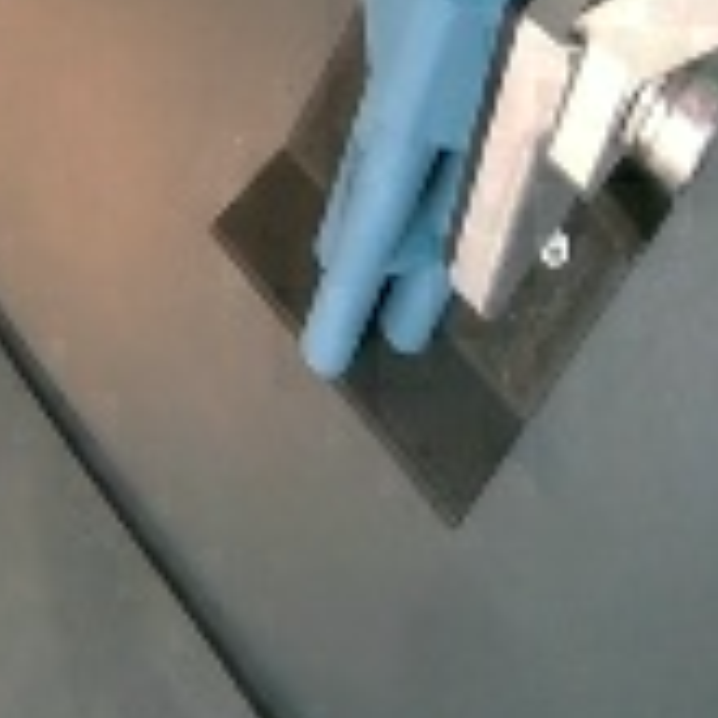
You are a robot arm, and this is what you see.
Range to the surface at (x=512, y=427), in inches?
15.0 in
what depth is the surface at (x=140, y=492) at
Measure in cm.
45.7 cm
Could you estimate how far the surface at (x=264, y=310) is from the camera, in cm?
42.1 cm
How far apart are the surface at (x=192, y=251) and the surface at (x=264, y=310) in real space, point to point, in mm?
37 mm
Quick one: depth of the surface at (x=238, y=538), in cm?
44.2 cm
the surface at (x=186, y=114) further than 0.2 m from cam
Yep
